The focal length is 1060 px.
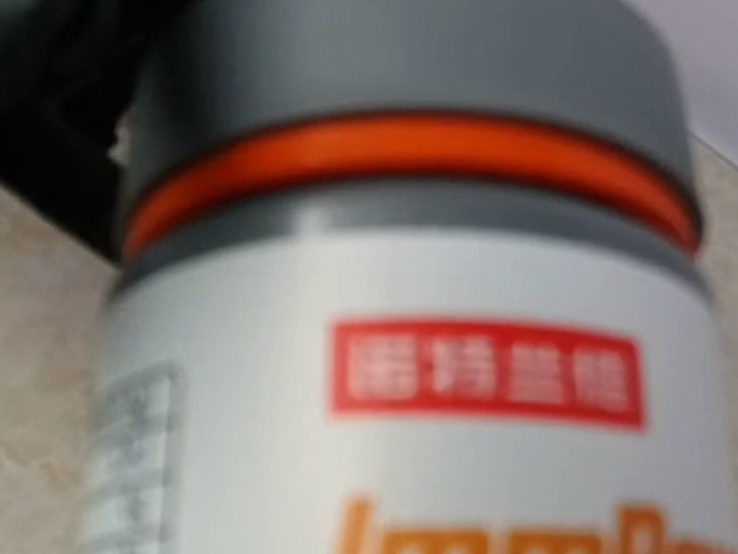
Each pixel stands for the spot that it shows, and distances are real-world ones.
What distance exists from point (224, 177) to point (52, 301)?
0.398 metres

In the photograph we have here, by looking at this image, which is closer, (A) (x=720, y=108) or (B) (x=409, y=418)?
(B) (x=409, y=418)

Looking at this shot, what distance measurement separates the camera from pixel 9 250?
0.471 meters

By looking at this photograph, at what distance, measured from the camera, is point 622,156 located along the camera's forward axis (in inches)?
2.86

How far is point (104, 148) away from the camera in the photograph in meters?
0.158

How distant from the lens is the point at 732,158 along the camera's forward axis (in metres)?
0.718

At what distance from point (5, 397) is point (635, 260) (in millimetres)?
372

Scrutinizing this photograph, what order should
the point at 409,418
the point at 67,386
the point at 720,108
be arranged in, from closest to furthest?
the point at 409,418
the point at 67,386
the point at 720,108

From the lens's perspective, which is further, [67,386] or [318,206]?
[67,386]

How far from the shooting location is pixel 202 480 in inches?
2.41

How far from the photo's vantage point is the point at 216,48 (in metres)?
0.077

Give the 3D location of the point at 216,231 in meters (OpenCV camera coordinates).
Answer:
(-0.010, -0.003, 0.068)

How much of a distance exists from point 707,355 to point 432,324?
0.023m

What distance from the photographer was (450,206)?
0.213ft

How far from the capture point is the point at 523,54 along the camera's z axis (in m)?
0.072

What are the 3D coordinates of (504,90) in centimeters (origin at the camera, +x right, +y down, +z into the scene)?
(0.9, -1.3, 7.0)

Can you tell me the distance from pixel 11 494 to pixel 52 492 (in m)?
0.015

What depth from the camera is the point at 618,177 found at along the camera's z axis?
7.2 centimetres

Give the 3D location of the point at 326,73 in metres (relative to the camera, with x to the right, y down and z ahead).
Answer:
(-0.003, -0.014, 0.071)

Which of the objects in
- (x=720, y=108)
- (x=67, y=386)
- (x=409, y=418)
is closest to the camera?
(x=409, y=418)

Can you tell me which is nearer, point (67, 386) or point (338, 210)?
point (338, 210)
